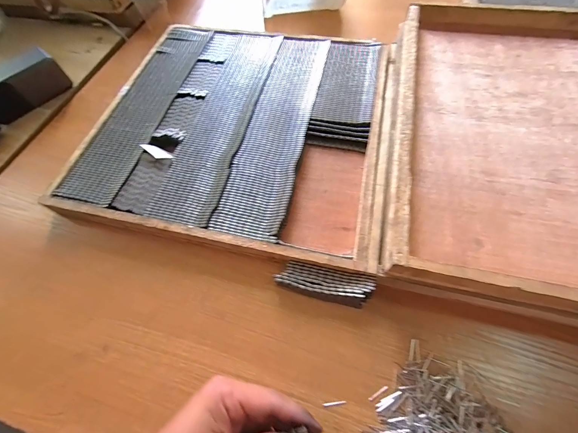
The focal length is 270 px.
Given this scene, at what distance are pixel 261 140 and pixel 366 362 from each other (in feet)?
0.95

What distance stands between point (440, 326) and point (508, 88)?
11.43 inches

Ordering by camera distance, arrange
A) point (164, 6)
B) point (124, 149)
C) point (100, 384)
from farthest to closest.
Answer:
point (164, 6) → point (124, 149) → point (100, 384)

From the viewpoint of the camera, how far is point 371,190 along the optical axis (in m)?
0.32

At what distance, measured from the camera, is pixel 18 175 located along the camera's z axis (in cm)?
39.5

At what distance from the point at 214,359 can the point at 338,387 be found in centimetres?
12.3

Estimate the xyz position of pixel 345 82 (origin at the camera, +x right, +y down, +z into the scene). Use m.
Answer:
(0.085, -0.203, 0.413)

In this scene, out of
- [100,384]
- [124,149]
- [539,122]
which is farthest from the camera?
[124,149]

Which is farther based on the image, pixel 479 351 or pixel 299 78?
pixel 299 78

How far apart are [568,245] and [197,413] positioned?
32.6cm

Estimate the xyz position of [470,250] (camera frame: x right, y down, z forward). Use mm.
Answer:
(158, 30, 240)

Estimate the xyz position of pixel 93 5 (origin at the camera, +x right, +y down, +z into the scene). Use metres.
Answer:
(-0.404, -0.437, 0.551)

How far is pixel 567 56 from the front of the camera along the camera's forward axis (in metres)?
0.36

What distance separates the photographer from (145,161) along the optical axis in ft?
1.17

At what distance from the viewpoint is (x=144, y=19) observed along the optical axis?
1.747ft

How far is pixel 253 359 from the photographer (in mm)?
265

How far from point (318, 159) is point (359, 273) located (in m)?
0.17

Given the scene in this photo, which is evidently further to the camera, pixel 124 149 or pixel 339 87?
pixel 339 87

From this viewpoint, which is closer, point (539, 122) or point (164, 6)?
point (539, 122)

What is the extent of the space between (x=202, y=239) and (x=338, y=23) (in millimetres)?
537

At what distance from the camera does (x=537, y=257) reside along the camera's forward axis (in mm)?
237

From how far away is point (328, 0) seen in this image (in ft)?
1.71

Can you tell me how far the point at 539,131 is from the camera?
0.986 ft
